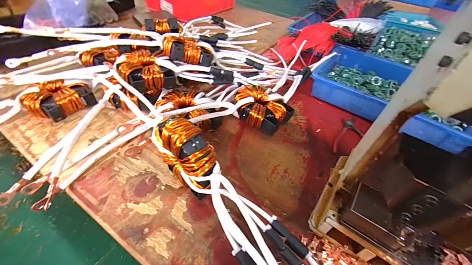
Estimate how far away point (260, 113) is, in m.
0.536
